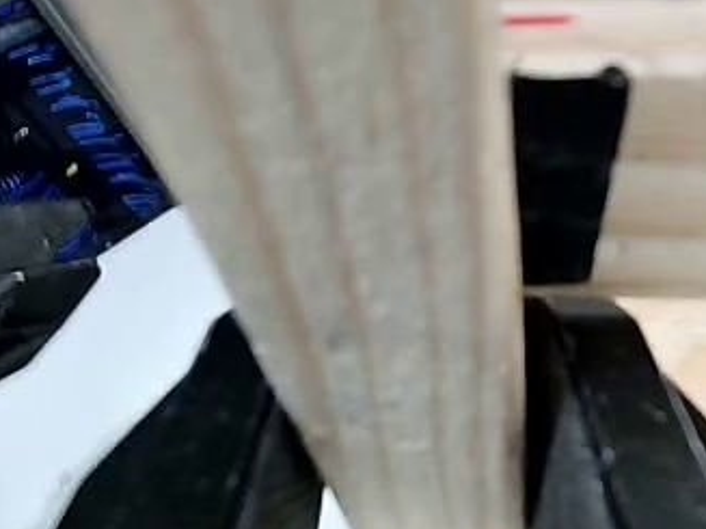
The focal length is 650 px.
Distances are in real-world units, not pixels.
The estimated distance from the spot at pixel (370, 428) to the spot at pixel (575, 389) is 2.1 centimeters.
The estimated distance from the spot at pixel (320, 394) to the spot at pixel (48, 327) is 12.5 centimeters.
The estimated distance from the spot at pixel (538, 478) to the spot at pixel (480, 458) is 0.8 centimeters.
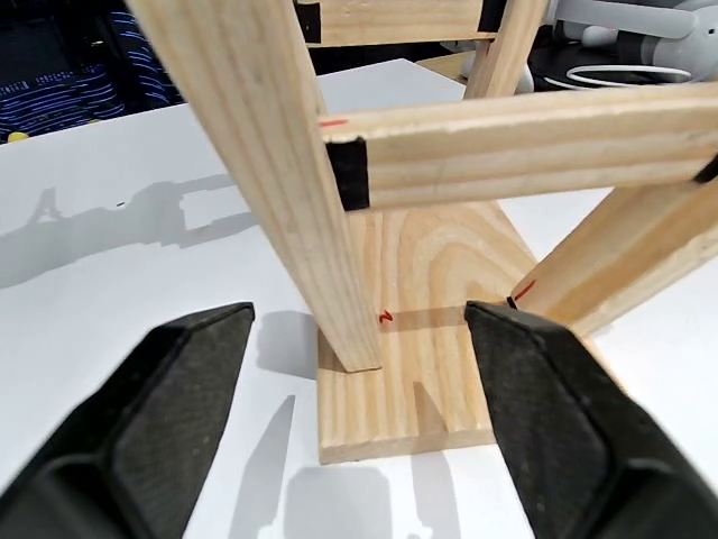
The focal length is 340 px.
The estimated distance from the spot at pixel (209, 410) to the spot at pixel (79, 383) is 16.7 centimeters.
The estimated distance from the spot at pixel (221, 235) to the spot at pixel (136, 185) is 13.3 centimeters.
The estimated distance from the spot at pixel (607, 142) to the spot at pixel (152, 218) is 32.0 centimeters.
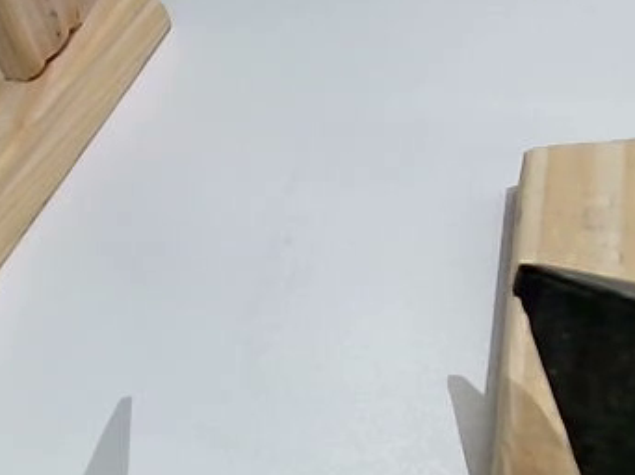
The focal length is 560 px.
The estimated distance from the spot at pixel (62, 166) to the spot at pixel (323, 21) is 12.1 centimeters.
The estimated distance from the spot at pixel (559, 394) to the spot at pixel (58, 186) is 18.7 centimeters.
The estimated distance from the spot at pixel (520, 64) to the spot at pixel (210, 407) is 15.2 centimeters.
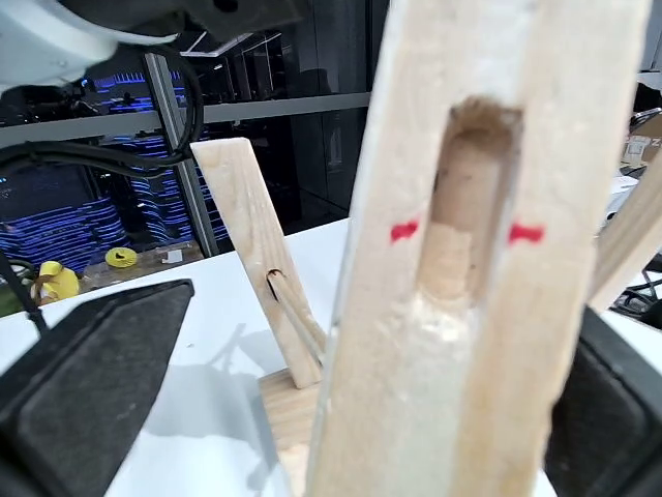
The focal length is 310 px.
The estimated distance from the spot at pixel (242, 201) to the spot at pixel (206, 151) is 3.4 centimeters.
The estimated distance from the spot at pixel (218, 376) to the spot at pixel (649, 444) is 35.0 centimeters.
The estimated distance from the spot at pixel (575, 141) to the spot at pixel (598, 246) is 17.0 centimeters.
